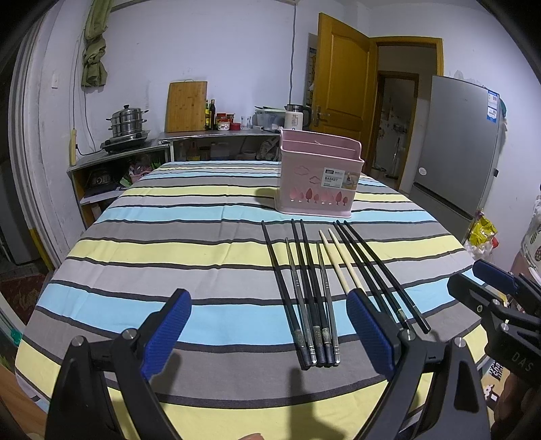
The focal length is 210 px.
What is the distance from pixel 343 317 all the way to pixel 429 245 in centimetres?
26.4

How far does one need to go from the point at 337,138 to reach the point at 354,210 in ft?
0.497

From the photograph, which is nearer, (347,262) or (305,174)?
(347,262)

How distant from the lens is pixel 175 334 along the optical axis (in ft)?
0.273

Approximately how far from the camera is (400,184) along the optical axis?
8.953ft

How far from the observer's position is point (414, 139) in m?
2.243

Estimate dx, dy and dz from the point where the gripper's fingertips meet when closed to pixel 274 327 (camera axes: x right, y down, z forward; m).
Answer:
(0.006, 0.052, 0.046)

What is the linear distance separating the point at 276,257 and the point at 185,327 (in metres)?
0.139

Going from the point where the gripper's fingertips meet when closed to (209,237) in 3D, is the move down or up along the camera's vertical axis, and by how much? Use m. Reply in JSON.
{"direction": "up", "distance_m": 0.028}

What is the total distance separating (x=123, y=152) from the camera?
959mm

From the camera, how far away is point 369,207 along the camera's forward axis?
16.22 inches

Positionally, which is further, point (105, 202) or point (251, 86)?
point (251, 86)

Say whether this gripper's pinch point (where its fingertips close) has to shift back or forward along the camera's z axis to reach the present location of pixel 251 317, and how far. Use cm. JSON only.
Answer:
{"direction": "forward", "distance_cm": 5.3}

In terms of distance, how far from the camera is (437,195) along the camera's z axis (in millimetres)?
929

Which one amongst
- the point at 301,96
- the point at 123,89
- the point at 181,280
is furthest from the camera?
the point at 301,96

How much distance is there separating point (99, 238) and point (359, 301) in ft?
1.169

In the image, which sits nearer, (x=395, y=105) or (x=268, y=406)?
(x=268, y=406)

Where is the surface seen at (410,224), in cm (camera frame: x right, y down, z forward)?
(29.4, -1.6, 35.7)

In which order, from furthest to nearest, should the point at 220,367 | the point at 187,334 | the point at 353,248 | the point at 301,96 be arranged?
the point at 301,96 → the point at 353,248 → the point at 187,334 → the point at 220,367

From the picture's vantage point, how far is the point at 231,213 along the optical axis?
0.341m

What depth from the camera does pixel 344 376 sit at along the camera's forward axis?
0.441 ft

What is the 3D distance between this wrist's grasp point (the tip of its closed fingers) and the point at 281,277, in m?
0.104

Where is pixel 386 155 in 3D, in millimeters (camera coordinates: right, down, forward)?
(2315, -1485, 3363)

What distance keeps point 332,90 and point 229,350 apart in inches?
77.13

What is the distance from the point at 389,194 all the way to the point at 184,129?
5.001 ft

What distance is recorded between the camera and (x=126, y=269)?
213mm

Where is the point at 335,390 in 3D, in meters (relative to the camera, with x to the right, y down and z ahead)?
(0.054, 0.126, 0.124)
